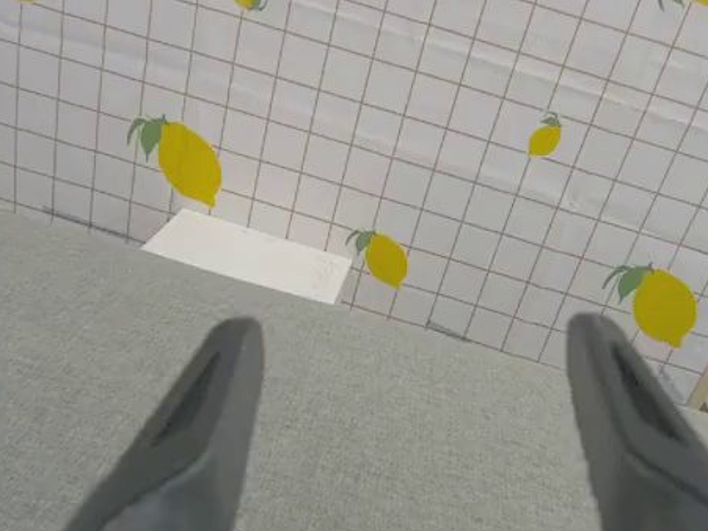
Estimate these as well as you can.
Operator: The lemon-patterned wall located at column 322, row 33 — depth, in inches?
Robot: Roughly 33.8 in from the viewpoint.
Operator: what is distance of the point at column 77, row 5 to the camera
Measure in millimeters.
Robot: Roughly 889 mm from the viewpoint.
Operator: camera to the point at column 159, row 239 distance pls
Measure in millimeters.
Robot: Somewhere near 898 mm.
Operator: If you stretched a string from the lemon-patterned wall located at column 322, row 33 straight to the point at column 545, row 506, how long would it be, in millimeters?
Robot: They're about 656 mm apart.
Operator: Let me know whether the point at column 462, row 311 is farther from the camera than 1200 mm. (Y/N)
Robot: N
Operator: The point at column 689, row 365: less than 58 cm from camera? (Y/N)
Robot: N
